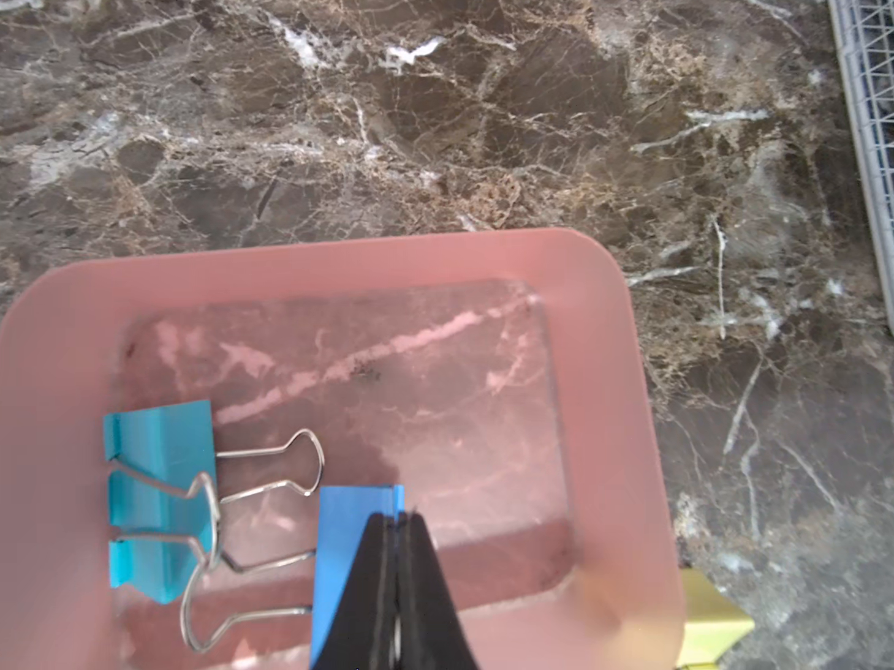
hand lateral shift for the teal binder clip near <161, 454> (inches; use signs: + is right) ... -2.8
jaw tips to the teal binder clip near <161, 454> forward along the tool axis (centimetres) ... 3.0
